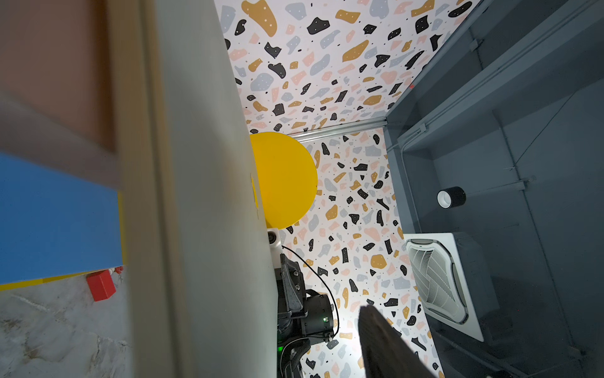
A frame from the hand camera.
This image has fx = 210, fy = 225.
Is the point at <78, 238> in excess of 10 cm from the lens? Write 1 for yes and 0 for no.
1

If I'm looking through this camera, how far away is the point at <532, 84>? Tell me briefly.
161.5 cm, roughly.

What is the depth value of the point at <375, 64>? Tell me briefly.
Looks like 50.9 cm.

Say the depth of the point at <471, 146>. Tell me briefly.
Roughly 214.3 cm from the viewpoint.

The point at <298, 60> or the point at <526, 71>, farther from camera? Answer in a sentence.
The point at <526, 71> is farther.

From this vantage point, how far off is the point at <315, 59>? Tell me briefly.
43.3 cm.

